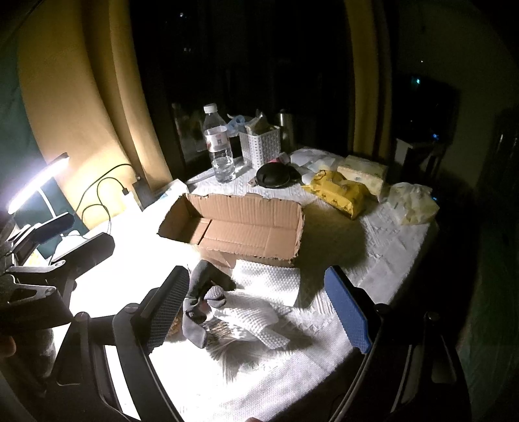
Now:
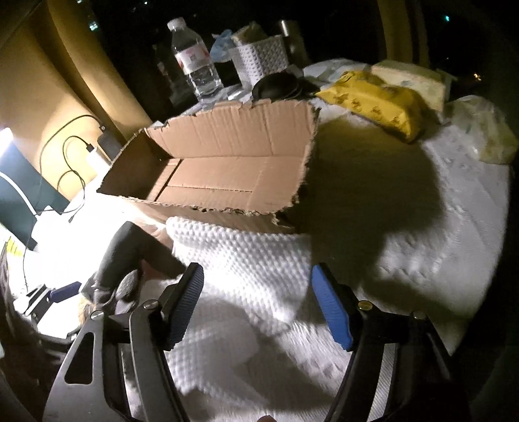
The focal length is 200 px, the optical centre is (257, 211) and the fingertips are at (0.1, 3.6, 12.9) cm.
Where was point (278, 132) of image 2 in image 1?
[279, 216]
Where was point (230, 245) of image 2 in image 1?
[268, 272]
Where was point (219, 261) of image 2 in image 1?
[259, 280]
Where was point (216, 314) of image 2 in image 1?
[259, 305]
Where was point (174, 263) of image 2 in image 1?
[230, 282]
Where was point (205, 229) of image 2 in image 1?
[257, 265]
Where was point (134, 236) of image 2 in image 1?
[209, 268]
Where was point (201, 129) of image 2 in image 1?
[231, 206]
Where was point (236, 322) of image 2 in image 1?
[268, 308]
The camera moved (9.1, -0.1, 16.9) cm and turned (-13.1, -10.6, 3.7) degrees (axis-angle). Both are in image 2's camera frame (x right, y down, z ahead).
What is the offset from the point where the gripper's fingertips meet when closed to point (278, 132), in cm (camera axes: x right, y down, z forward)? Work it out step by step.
Same point in image 1: (279, 216)
Lens distortion: small
With the camera's turn undone = (279, 216) rotated by (13.1, 10.6, -3.7) degrees = (318, 166)
Parallax in x = 318 - 278 = 40 px
Pixels from centre = 318 - 257 = 61 px
Depth = (focal length * move right - pixels from centre * move ahead) / parallax = (200 * 9.1 - 61 * 16.9) / 40 = (1820 - 1030.9) / 40 = 789.1 / 40 = 19.7 cm
Right of the camera ~ 2.1 cm
Down from the camera ~ -8.4 cm
Offset = (right, down, depth) - fingertips = (2.1, -8.4, 19.7) - (0.1, 3.6, 12.9) = (2.0, -12.0, 6.8) cm
Between the fingers? no
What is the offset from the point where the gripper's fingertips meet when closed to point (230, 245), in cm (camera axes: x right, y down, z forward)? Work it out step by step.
Same point in image 1: (268, 272)
Lens distortion: small
With the camera's turn undone = (268, 272) rotated by (13.1, 10.6, -3.7) degrees = (307, 223)
Parallax in x = 307 - 230 = 77 px
Pixels from centre = 307 - 257 = 50 px
Depth = (focal length * move right - pixels from centre * move ahead) / parallax = (200 * 9.1 - 50 * 16.9) / 77 = (1820 - 845) / 77 = 975 / 77 = 12.7 cm
Right of the camera = (x - centre x) * depth / focal length = (230 - 257) * 12.7 / 200 = -1.7 cm
Down from the camera = (y - centre y) * depth / focal length = (245 - 211) * 12.7 / 200 = 2.2 cm
Offset = (right, down, depth) - fingertips = (-1.7, 2.2, 12.7) - (0.1, 3.6, 12.9) = (-1.8, -1.4, -0.2) cm
Between the fingers? maybe
